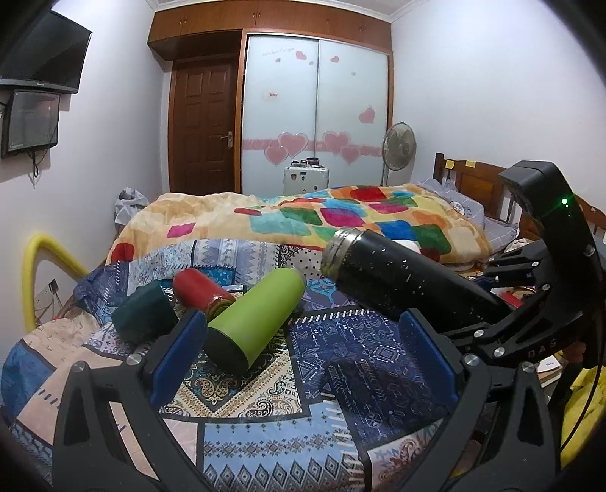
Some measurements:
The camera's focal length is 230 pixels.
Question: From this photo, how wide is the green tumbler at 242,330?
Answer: Width-wise, the green tumbler at 242,330 comes in at 5.9 cm.

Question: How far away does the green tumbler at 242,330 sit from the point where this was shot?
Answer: From the viewpoint of this photo, the green tumbler at 242,330 is 21.6 cm away.

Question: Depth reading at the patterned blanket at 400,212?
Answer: The range from the camera to the patterned blanket at 400,212 is 95.5 cm.

